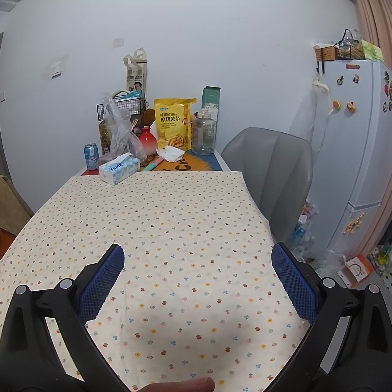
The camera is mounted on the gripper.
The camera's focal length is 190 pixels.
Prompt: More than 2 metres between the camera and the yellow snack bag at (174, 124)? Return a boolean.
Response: False

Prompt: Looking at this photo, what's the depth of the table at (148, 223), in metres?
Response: 0.443 metres.

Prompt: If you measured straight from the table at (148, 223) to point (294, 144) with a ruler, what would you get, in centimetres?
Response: 72.7 centimetres.

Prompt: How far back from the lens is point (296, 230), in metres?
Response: 1.076 metres.

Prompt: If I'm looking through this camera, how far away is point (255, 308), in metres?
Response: 0.253 metres.

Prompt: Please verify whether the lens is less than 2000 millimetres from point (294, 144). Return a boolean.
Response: True

